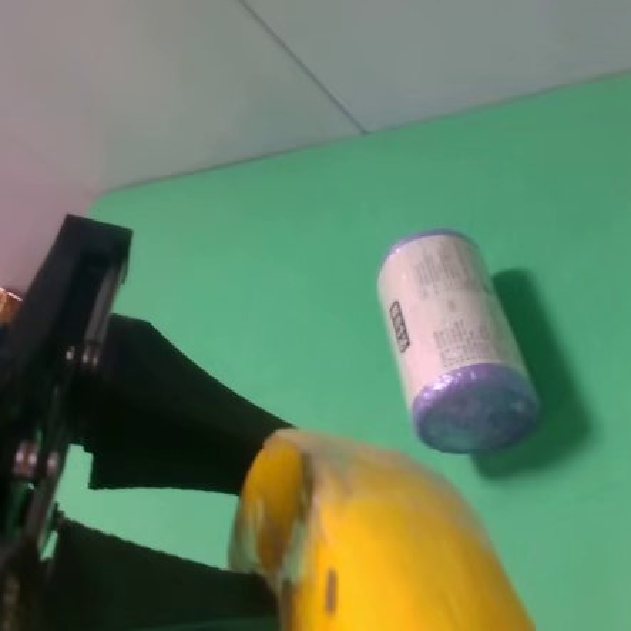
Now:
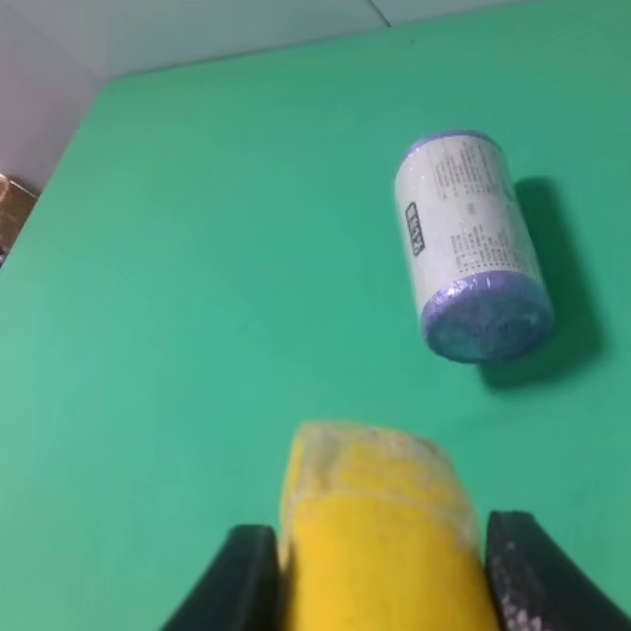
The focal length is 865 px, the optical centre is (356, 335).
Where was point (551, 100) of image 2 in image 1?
[522, 195]
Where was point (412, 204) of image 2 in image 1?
[395, 303]
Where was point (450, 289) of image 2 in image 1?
[437, 384]
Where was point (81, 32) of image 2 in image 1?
[73, 152]
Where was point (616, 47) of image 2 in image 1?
[578, 143]
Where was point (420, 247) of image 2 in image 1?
[406, 343]
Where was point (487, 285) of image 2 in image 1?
[472, 378]
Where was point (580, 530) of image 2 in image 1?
[581, 617]
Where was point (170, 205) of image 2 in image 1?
[164, 312]
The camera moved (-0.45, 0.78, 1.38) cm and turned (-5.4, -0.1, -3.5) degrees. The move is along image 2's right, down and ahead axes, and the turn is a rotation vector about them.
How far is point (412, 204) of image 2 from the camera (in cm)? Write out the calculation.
In image 1: (395, 303)
Lens distortion: small
Corrected for the turn = (395, 303) rotated by (5.4, 0.1, 3.5) degrees = (401, 223)
Shift in y = 223 − 204 = 19 px
Pixels from centre = 223 − 335 = -112 px
Depth = (focal length × move down − pixels from centre × move ahead) / shift = (865 × 0.78 − (-112) × 1.38) / 19 = (674.7 − (-154.56)) / 19 = 829.26 / 19 = 43.6 cm
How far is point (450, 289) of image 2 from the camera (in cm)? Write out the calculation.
In image 1: (437, 384)
Lens distortion: small
Corrected for the turn = (437, 384) rotated by (5.4, 0.1, 3.5) degrees = (438, 307)
Shift in y = 307 − 289 = 18 px
Pixels from centre = 307 − 335 = -28 px
Depth = (focal length × move down − pixels from centre × move ahead) / shift = (865 × 0.78 − (-28) × 1.38) / 18 = (674.7 − (-38.64)) / 18 = 713.34 / 18 = 39.6 cm
